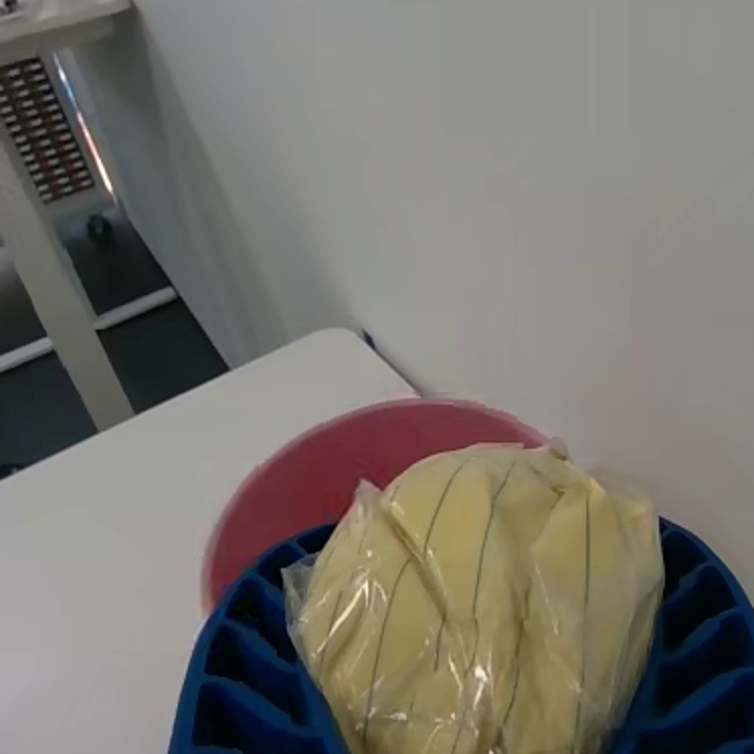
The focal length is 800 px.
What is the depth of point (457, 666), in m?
0.093
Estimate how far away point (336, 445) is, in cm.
42.0
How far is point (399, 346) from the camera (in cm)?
80.4
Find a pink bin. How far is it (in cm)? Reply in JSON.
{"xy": [322, 474], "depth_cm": 42.0}
